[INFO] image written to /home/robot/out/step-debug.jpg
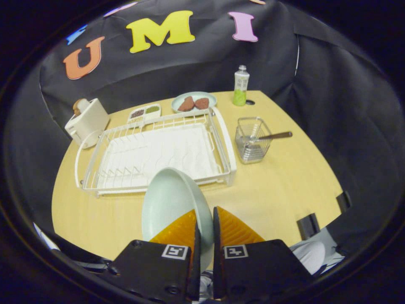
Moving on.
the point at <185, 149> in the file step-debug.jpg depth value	39.4 cm
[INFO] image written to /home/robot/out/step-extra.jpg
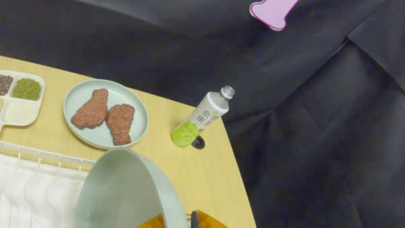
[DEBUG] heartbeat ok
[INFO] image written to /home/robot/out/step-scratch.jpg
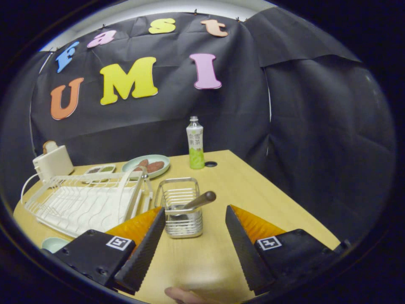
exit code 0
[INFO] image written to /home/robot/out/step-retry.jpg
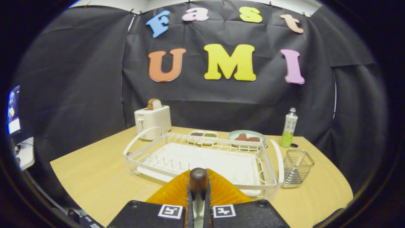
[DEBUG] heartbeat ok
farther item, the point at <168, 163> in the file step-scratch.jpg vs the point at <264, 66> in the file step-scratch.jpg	The point at <264, 66> in the file step-scratch.jpg
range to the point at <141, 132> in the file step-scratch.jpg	68.2 cm
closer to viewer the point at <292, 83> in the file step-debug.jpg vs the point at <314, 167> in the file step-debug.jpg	The point at <314, 167> in the file step-debug.jpg
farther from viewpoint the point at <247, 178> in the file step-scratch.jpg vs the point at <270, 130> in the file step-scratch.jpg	The point at <270, 130> in the file step-scratch.jpg
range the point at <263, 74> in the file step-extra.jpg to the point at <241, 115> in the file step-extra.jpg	27.8 cm
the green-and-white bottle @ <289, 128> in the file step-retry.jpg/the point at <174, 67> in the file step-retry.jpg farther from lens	The point at <174, 67> in the file step-retry.jpg
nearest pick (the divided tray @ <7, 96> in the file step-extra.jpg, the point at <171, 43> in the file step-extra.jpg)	The divided tray @ <7, 96> in the file step-extra.jpg
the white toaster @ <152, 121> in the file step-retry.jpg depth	55.9 cm
